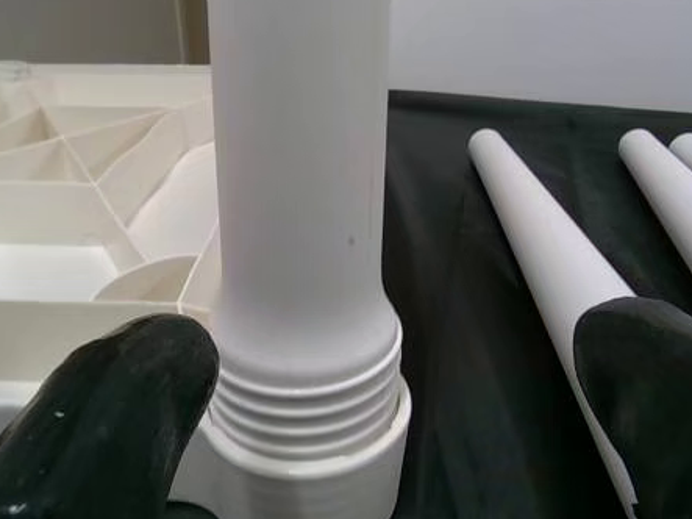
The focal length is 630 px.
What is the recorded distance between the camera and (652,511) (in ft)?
0.263

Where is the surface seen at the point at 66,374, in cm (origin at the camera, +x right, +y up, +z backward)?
(-3.2, -1.3, -7.2)

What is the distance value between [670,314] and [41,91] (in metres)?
0.532

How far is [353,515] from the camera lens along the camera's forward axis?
0.495 ft

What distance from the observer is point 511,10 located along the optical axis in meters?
0.554

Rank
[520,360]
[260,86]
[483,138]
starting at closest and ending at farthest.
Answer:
[260,86]
[520,360]
[483,138]

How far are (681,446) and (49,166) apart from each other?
0.388 m

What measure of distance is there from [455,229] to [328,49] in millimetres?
236

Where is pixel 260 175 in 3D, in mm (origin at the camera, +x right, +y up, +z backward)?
(-17, 17, -125)

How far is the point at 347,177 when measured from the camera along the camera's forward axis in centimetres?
12.7

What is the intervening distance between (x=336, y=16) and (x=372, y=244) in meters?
0.048

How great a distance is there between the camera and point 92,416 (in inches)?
2.57

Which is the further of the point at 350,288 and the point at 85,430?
the point at 350,288

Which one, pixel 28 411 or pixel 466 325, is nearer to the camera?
pixel 28 411

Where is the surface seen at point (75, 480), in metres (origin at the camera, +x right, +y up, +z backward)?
(-0.026, -0.021, -0.060)

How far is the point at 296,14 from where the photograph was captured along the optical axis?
0.371 ft

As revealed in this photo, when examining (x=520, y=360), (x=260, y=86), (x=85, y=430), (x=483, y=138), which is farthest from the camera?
(x=483, y=138)

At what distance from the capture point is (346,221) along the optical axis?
0.429 feet

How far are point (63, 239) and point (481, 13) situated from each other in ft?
1.361

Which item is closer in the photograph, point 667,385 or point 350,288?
point 667,385

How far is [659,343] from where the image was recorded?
78 millimetres

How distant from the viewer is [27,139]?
17.09 inches

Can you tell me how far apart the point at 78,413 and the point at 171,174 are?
34.6 centimetres
